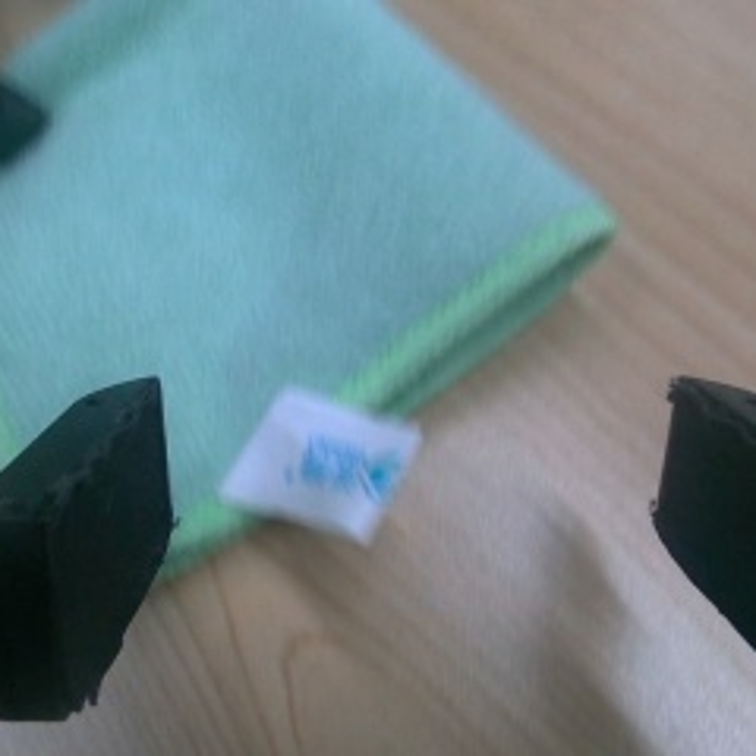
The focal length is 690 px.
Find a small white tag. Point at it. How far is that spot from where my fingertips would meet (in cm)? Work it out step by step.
Where the fingertips would meet: at (408, 417), depth ≈ 11.2 cm
Small white tag: at (326, 458), depth ≈ 12.7 cm
Ahead = object depth - fingertip depth = 12.7 - 11.2 = 1.5 cm
Right of the fingertips ≈ -1.4 cm
Down from the fingertips ≈ 0.8 cm
Total distance = √(ahead² + right² + down²) = √(1.5² + (-1.4)² + 0.8²) = 2.2 cm
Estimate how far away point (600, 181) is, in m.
0.161
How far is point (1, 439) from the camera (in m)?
0.131
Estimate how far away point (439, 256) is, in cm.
13.8
